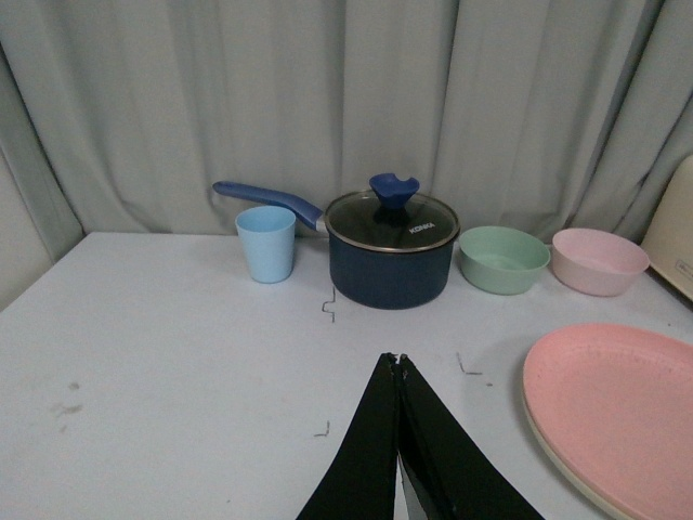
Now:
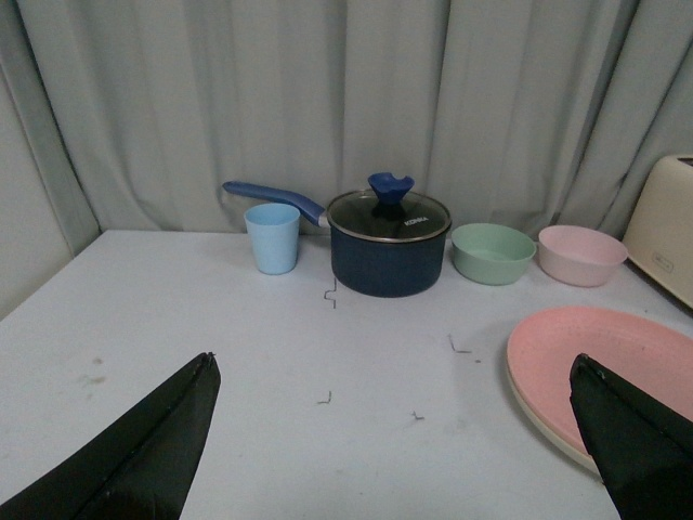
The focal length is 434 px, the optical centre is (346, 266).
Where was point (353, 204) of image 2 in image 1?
[353, 207]
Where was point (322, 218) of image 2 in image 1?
[319, 222]
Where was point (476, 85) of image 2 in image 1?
[489, 77]
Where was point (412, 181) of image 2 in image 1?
[416, 183]
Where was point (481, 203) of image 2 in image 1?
[490, 204]
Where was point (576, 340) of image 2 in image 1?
[596, 361]
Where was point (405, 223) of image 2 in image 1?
[410, 231]
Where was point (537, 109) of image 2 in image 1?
[554, 104]
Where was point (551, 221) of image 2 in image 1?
[566, 223]
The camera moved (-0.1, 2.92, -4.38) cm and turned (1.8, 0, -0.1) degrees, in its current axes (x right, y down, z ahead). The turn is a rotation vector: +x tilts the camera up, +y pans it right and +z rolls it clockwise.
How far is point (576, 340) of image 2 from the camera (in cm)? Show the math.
In image 1: (596, 361)
Lens distortion: small
Corrected for the turn = (596, 361) rotated by (-1.8, 0, 0.1) degrees = (598, 376)
Shift in y = 376 - 340 = 36 px
Pixels from centre = 376 - 266 = 110 px
Depth = (focal length * move down - pixels from centre * move ahead) / shift = (434 * 2.92 - 110 * (-4.38)) / 36 = (1267.28 - (-481.8)) / 36 = 1749.08 / 36 = 48.6 cm
